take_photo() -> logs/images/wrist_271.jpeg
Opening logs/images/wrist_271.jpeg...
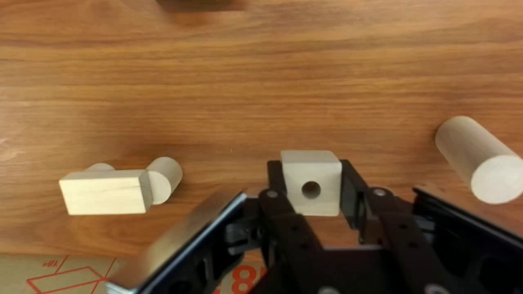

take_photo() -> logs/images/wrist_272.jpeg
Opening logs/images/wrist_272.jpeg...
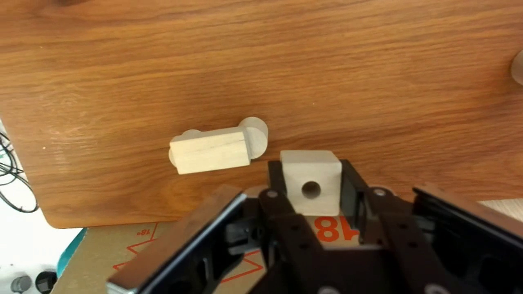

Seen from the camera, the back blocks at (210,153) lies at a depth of 23.5 cm.
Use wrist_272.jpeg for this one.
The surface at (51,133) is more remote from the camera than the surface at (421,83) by 4.0 cm.
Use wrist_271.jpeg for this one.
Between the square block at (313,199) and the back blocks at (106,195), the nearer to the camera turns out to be the square block.
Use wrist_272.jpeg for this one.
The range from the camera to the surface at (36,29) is 25.4 cm.
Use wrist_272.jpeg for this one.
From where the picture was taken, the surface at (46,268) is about 140.1 cm away.
